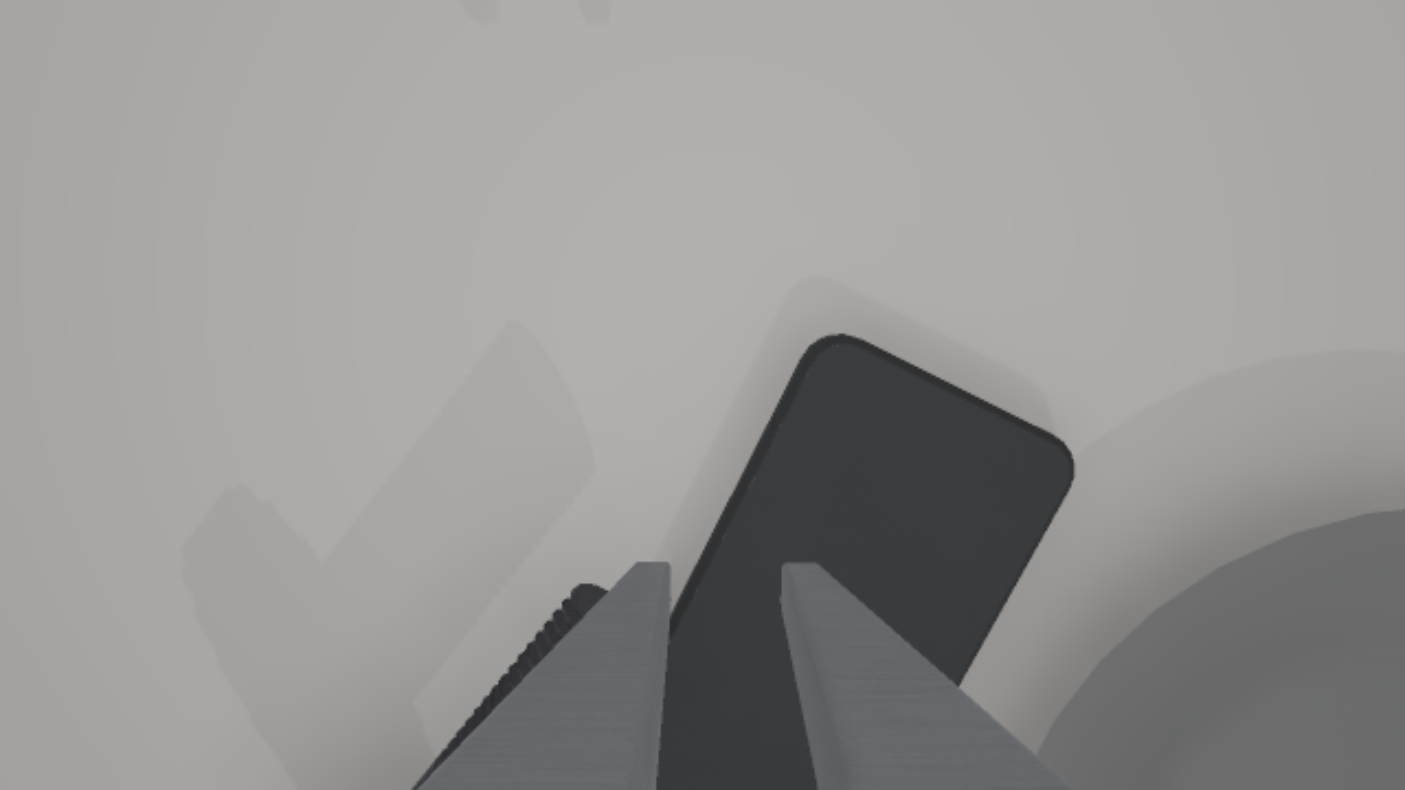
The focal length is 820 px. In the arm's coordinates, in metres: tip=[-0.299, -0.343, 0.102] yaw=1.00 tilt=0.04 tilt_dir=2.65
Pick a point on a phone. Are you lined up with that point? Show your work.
Phone: at (877, 516)
Where the gripper would land: (719, 496)
Gap right in the picture ≈ 0.036 m
Gap up in the picture ≈ -0.002 m
Picture right, in the arm's axes = (cos(yaw), sin(yaw)) = (cos(1.00), sin(1.00)) = (0.540, 0.841)
Picture up, in the arm's axes = (-sin(yaw), cos(yaw)) = (-0.841, 0.540)
Move = gap right × picture right + gap up × picture up = 0.036 × (0.540, 0.841) + (-0.002) × (-0.841, 0.540) = (0.021, 0.029) m
New position = tip + move = (-0.299, -0.343) + (0.021, 0.029) = (-0.278, -0.314) m
Distance to move = √(0.021² + 0.029²) = 0.036 m
Lined up (within 0.02 m)? 0.036 ≥ 0.02, so no
